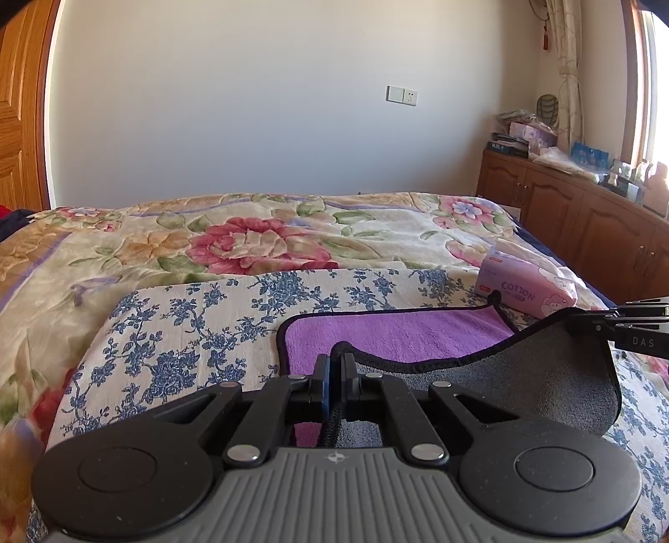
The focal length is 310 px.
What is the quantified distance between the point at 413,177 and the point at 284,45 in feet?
3.266

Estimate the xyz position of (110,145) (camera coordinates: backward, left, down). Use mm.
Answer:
(-1137, 1156, -735)

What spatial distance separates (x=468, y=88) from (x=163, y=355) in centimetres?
190.9

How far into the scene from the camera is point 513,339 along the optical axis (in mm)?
235

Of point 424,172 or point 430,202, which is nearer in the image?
point 430,202

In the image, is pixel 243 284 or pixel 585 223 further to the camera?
pixel 585 223

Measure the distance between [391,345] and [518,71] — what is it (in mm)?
2101

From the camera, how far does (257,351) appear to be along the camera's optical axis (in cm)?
29.1

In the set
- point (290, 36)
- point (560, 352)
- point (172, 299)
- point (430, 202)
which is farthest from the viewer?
point (290, 36)

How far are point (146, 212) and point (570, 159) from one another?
1.765m

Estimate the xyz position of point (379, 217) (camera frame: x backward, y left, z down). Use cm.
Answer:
(-74.8, -10.3, -17.6)

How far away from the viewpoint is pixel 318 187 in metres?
1.550

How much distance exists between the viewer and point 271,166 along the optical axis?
143.7 centimetres

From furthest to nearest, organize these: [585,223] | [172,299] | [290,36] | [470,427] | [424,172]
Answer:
[424,172], [290,36], [585,223], [172,299], [470,427]

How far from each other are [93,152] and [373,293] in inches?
65.01

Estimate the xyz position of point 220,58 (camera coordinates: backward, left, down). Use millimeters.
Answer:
(-1088, 551, -1089)

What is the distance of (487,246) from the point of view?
0.685m

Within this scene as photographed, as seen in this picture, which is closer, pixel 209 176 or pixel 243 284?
pixel 243 284

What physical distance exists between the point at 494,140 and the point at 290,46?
127.4cm

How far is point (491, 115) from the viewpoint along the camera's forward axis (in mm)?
1506

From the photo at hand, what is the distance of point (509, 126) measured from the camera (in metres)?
1.456

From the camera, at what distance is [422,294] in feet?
1.394

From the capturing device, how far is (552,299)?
35.9cm
